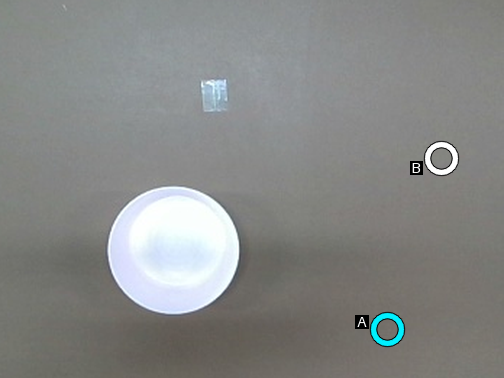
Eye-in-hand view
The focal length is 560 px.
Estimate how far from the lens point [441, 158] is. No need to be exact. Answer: Looks like 22 inches.
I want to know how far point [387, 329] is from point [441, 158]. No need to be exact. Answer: Around 7 inches, point to point.
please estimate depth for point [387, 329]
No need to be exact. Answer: The camera is 23 inches from point [387, 329].
